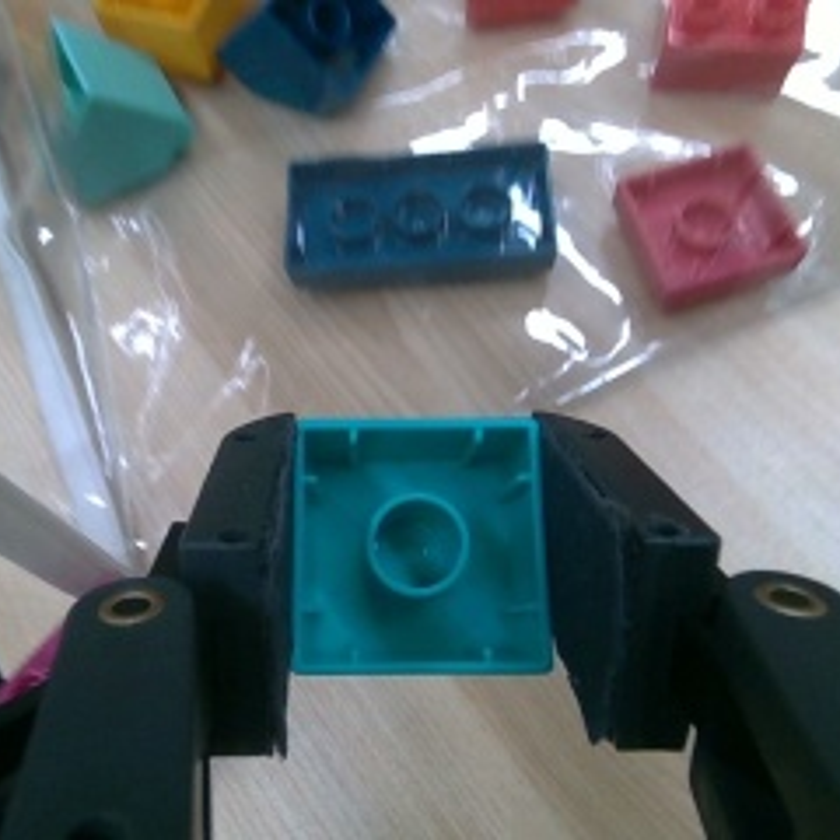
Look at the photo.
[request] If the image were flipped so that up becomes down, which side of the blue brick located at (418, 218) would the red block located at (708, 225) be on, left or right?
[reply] right
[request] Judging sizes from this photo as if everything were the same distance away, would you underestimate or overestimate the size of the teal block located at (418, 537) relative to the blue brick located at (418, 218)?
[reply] overestimate
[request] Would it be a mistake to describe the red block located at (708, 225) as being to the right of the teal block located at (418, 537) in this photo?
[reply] no
